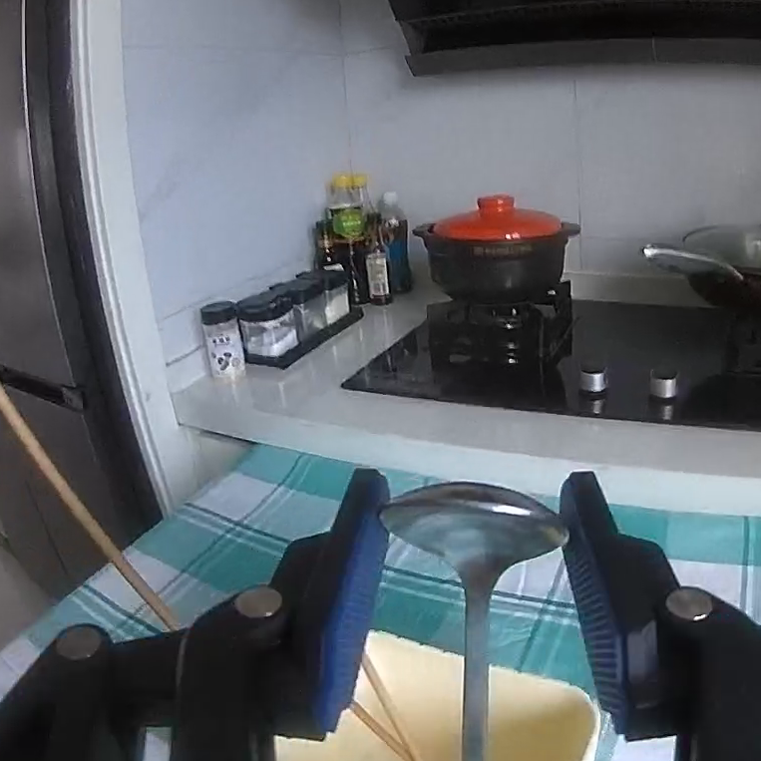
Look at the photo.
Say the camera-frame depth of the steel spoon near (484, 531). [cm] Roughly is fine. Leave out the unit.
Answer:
11
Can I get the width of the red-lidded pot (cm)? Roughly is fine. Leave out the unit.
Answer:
20
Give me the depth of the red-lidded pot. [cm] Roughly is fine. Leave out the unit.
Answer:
84
